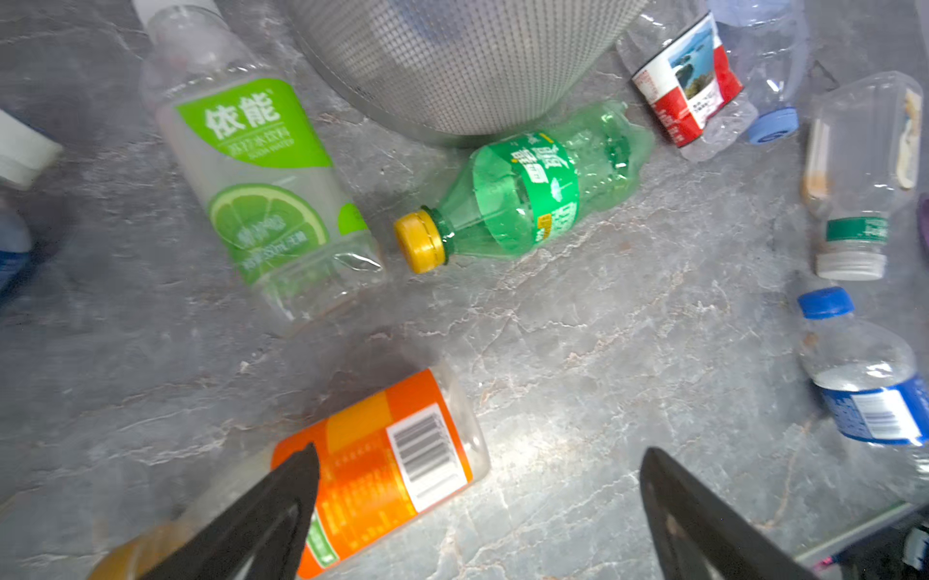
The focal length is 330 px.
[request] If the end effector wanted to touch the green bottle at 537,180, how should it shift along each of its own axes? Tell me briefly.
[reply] You'd move 3.5 cm right, 5.8 cm up and 10.8 cm forward.
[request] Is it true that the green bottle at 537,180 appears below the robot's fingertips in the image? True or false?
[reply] False.
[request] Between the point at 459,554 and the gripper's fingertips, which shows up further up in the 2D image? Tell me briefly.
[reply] In the 2D image, the gripper's fingertips appear further up.
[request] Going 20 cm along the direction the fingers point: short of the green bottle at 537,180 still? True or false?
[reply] false
